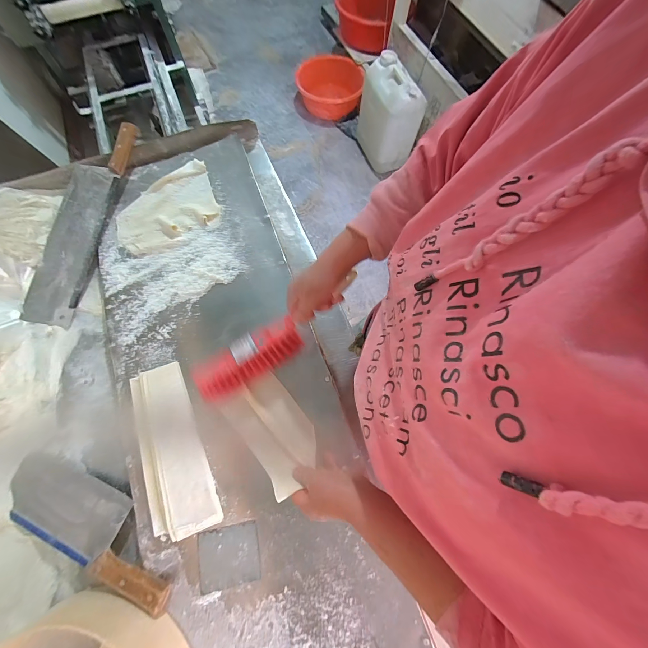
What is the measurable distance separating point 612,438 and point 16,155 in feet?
5.348

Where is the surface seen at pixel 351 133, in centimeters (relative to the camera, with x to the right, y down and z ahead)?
(19.6, -135.6, 205.1)

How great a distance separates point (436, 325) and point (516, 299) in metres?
0.058

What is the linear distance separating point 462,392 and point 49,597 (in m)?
0.644

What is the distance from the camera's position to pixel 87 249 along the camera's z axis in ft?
1.888

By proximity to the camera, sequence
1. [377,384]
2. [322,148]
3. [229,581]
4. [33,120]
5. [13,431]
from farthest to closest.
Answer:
[322,148] → [33,120] → [13,431] → [229,581] → [377,384]

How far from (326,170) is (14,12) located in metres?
1.423

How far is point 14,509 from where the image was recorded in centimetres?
44.7

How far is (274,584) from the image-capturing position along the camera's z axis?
0.402 meters

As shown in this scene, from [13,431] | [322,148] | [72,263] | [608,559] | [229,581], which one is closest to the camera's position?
[608,559]

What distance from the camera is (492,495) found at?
0.539 feet

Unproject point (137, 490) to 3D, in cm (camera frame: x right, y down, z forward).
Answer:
(-28.6, 25.5, 44.1)

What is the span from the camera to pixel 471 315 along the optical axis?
19.5 cm

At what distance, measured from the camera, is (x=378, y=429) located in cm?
30.5

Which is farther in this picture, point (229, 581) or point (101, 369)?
point (101, 369)

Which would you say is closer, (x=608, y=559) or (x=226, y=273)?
(x=608, y=559)

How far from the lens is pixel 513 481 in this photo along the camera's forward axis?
0.154m

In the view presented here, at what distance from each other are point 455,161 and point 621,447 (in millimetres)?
273

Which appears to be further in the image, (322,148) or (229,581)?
(322,148)

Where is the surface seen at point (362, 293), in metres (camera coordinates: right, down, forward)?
(0.197, -0.157, 1.472)

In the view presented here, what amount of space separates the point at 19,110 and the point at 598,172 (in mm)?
2136

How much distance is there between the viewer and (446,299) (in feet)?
0.693

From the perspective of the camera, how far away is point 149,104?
172.2 centimetres
